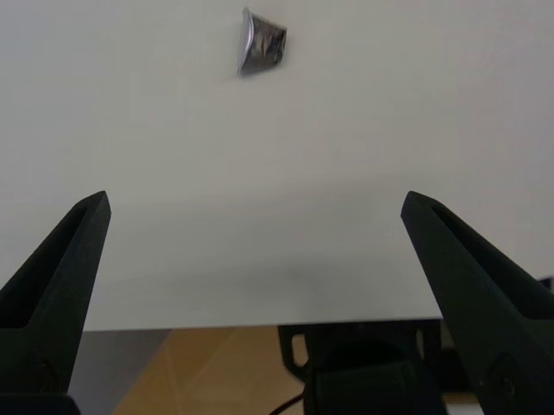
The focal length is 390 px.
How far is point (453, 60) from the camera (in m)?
0.218
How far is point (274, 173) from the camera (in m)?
0.255
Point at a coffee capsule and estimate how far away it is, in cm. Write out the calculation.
Location: (263, 41)
Edges: (240, 41), (284, 46)
Span in the image = sqrt((284 - 240)^2 + (46 - 41)^2) = 44 px
Actual span: about 2.6 cm
Distance from the camera = focal length * actual span / span in the image = 390 * 2.6 / 44 = 23.0 cm
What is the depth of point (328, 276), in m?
0.262
